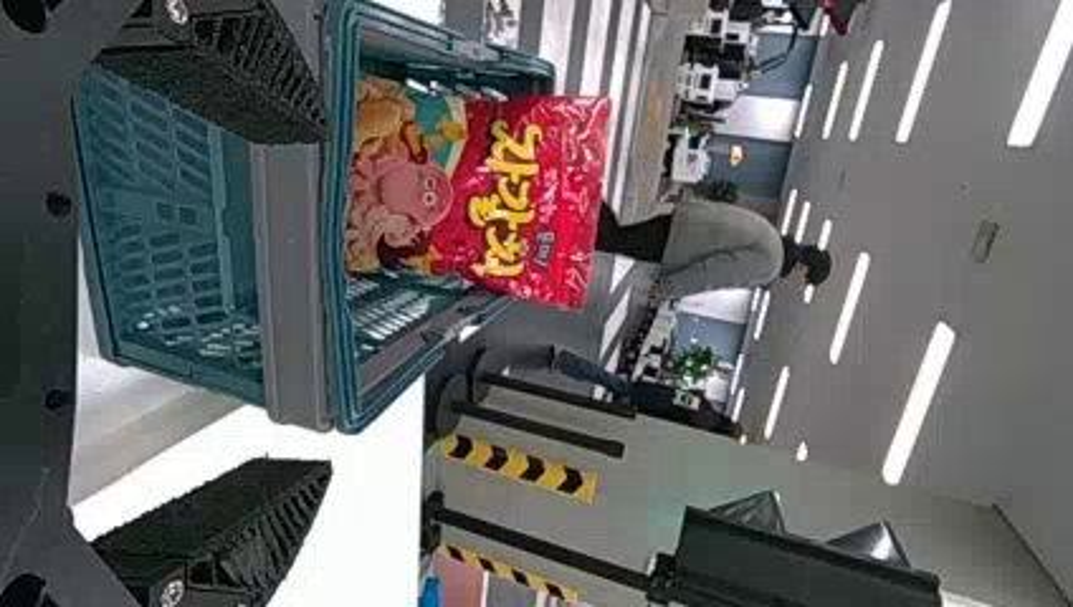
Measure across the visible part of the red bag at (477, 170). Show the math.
Actual size ~ 14.4 cm
Endpoints: (468, 278), (484, 102)
Size in the image = sqrt((484 - 468)**2 + (278 - 102)**2) = 177 px
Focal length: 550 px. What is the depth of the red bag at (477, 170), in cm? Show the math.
Depth = focal length * actual size / size in the image = 550 * 14.4 / 177 = 44.7 cm
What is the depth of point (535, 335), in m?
4.057
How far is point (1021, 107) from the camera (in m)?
3.267
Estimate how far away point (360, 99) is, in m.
0.416
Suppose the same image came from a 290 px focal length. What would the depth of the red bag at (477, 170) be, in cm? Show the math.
Depth = focal length * actual size / size in the image = 290 * 14.4 / 177 = 23.6 cm
